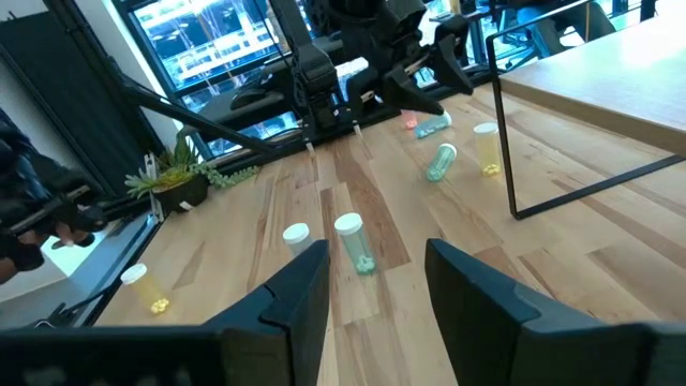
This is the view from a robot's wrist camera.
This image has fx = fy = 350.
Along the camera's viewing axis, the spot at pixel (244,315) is 6.1 centimeters out.
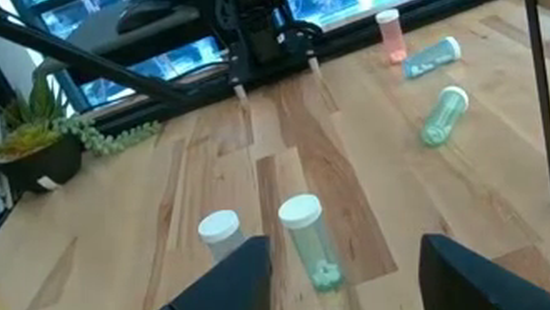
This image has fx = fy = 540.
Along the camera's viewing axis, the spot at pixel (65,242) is 54.3 centimeters out.
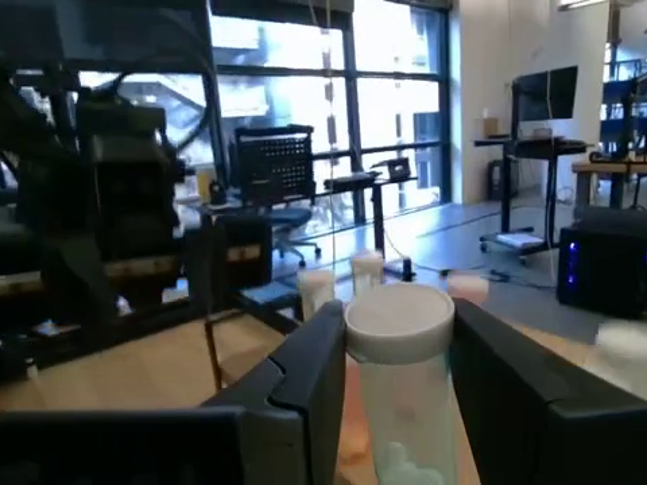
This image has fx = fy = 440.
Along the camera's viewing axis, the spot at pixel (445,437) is 10.5 centimeters out.
